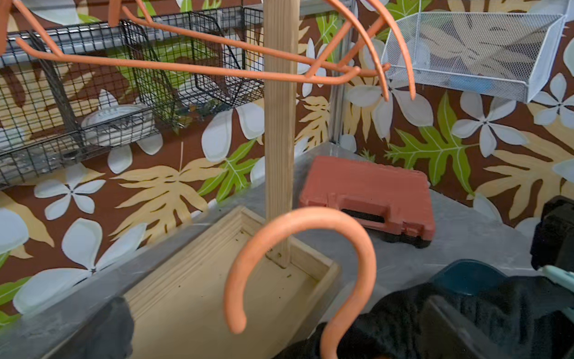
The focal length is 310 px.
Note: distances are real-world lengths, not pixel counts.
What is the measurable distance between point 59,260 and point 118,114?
28.3 centimetres

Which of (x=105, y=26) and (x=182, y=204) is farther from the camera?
(x=182, y=204)

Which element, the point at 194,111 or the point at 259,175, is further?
the point at 259,175

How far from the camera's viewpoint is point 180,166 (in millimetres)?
642

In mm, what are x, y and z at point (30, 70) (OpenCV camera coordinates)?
(-351, -140, 393)

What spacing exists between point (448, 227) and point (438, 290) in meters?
0.56

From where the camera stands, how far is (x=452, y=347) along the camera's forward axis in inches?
3.40

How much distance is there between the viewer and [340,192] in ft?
2.23

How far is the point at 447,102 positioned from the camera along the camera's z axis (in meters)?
0.73

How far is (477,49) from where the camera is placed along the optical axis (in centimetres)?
63.3

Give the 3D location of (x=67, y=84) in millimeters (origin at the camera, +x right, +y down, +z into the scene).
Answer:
(-325, -133, 431)

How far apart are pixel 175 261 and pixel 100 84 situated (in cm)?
29.8

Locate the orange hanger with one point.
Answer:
(366, 266)

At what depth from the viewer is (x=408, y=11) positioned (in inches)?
27.49

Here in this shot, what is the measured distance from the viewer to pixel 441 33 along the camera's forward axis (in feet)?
2.18

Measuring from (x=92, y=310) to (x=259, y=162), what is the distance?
45.6 cm

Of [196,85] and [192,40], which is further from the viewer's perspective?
[196,85]

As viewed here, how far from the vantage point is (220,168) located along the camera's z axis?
72.4 centimetres
